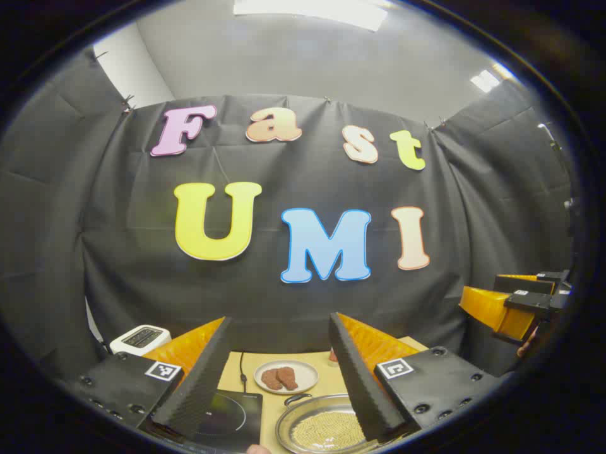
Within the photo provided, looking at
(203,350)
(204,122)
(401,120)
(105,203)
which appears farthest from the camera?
(401,120)

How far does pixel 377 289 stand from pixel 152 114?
5.068ft

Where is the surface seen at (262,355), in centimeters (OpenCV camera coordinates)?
(-14.9, 60.8, 66.8)

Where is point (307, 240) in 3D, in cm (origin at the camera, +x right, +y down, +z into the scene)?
(1.9, 6.0, 78.3)

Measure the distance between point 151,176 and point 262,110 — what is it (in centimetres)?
66.1

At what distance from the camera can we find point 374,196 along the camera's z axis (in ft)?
2.879

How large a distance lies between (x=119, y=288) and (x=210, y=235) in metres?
0.533

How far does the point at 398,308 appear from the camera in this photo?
80.9 centimetres

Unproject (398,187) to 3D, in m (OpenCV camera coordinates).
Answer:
(0.480, -0.221, 0.914)

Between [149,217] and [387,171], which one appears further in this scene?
[387,171]

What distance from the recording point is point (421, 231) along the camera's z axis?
0.891 metres

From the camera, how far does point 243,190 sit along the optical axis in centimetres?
75.5

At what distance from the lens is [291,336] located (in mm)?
732

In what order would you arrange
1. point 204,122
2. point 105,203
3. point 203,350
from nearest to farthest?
point 203,350, point 105,203, point 204,122

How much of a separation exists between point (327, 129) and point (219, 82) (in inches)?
80.48

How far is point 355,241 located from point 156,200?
86.4 cm

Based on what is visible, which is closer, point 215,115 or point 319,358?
point 319,358

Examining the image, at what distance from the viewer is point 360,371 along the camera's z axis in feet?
0.231

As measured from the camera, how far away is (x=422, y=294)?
2.743ft

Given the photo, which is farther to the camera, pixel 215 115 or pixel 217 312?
pixel 215 115

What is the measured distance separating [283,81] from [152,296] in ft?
8.743

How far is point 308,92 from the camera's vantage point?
6.533ft

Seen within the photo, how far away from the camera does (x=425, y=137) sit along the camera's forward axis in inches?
42.76
